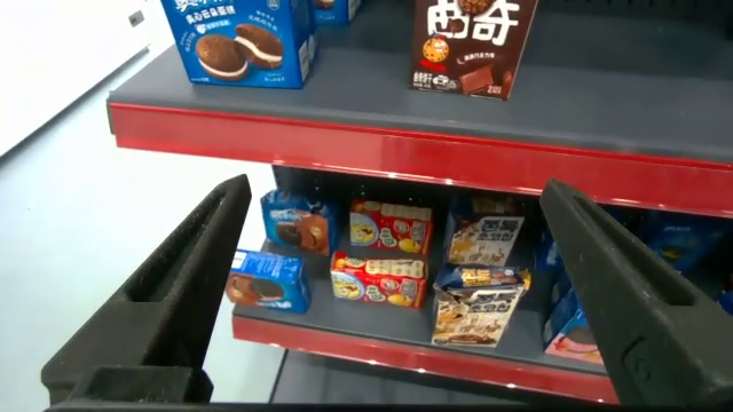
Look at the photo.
Operator: Of the two, the red lip at pixel (458,149) and the point at (647,50), which one is farther back?
Robot: For the red lip at pixel (458,149) versus the point at (647,50), the deeper object is the point at (647,50).
Operator: Depth estimate for the point at (155,206), please. Give it in centimeters.
Robot: In this image, the depth of the point at (155,206) is roughly 150.8cm.
Operator: I need to know which of the point at (596,17) and the point at (392,117) is farther from the camera.
Robot: Between the point at (596,17) and the point at (392,117), the object deeper in the scene is the point at (596,17).
